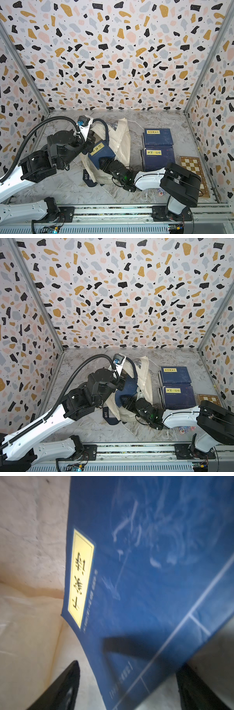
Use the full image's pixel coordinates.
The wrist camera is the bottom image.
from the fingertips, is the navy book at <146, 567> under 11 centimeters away yes
